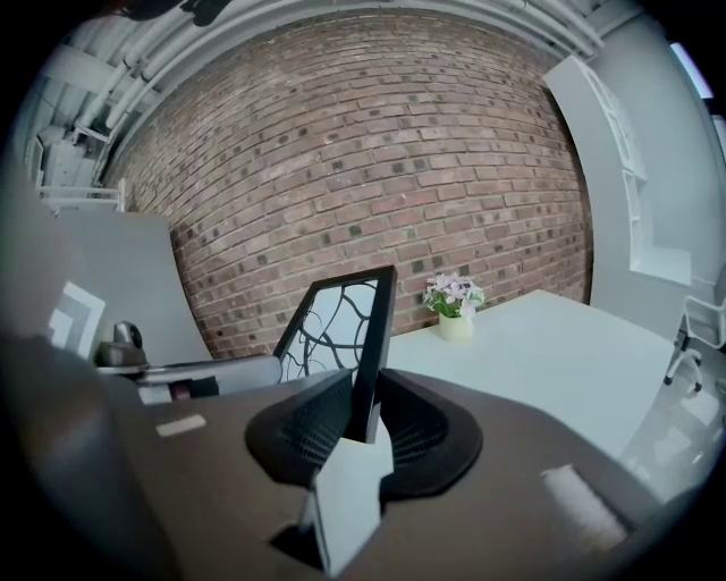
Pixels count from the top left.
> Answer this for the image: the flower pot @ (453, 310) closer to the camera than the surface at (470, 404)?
no
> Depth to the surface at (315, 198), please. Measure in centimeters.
52.4
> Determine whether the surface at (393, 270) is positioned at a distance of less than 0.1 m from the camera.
no
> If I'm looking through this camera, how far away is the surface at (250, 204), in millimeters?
521
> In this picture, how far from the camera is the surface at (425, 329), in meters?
0.591
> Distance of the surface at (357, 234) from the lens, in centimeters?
55.4
